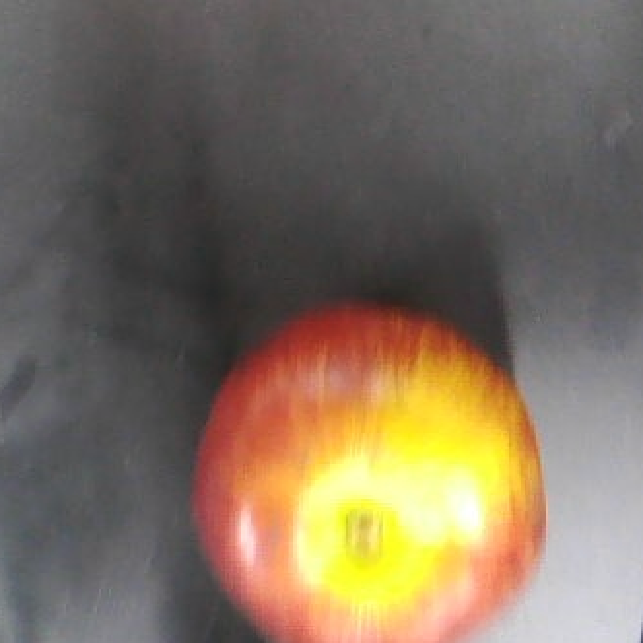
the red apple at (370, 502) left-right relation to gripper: Right
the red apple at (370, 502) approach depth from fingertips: 57 millimeters
